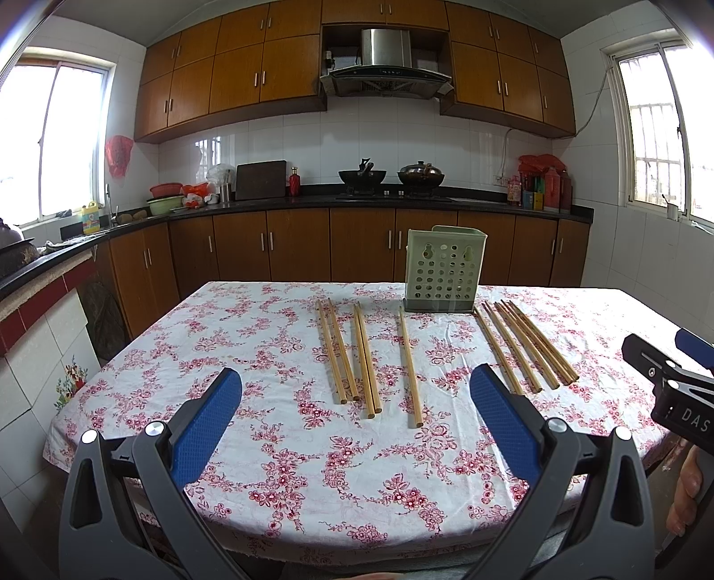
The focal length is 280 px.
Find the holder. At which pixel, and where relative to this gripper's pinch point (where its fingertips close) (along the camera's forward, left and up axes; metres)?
[442, 271], offset (0.314, -0.144, 0.066)

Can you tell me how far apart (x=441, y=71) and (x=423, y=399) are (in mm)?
2290

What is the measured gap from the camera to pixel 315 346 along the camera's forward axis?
1.210ft

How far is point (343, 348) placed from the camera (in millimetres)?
360

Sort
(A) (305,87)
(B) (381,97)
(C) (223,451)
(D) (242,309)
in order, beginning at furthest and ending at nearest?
(B) (381,97), (A) (305,87), (D) (242,309), (C) (223,451)

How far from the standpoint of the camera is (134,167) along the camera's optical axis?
1.601 metres

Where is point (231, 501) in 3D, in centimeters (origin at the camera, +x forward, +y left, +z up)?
(14.8, 9.6, -16.2)

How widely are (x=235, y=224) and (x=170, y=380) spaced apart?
1.468 m

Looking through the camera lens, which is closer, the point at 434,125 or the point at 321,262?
the point at 321,262

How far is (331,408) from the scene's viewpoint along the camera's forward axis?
0.851ft

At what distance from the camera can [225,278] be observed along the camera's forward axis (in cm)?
167.4

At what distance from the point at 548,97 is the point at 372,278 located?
2.018 meters

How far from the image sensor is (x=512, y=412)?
7.4 centimetres

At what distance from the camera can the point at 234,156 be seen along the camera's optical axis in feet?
6.291

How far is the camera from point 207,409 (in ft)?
0.265

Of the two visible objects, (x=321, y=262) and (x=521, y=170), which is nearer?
(x=321, y=262)

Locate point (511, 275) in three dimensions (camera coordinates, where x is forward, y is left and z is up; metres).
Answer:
(1.644, -1.045, 0.095)

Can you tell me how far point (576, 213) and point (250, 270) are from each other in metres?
2.495
